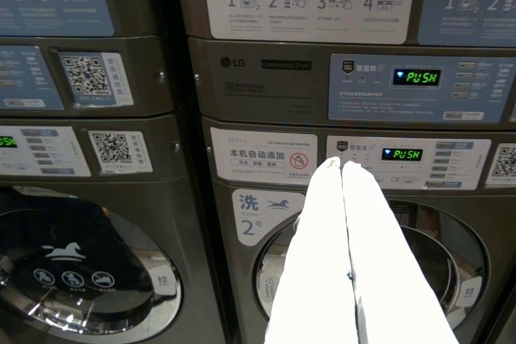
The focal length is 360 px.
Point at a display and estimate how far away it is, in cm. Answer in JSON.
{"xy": [408, 76], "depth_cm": 54.3}
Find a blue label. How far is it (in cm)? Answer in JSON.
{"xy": [478, 22], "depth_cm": 49.6}
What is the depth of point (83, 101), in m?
0.602
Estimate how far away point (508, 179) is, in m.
0.658
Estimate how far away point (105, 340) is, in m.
1.001
